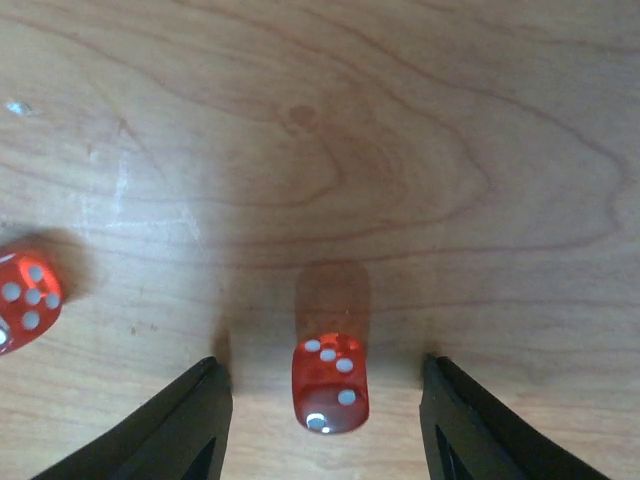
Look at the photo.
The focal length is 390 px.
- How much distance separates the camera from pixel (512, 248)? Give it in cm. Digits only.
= 8.2
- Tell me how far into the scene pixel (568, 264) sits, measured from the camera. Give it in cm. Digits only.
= 8.4
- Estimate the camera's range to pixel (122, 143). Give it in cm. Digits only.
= 7.4
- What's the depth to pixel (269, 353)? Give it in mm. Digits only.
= 95
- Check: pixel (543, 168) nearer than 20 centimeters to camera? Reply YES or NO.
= YES
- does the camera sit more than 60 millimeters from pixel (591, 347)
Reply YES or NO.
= YES
